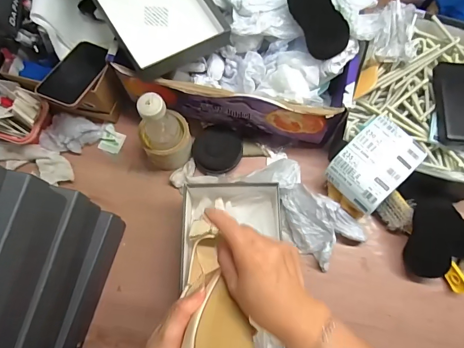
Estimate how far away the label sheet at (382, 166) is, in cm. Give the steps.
Opposite edges: (337, 197), (403, 131)
True size ≈ 16.0 cm
Apparent size = sqrt((403 - 337)^2 + (197 - 131)^2) = 93 px
Focal length ≈ 350 px
Distance from the camera = focal length * true size / apparent size = 350 * 16.0 / 93 = 60.2 cm
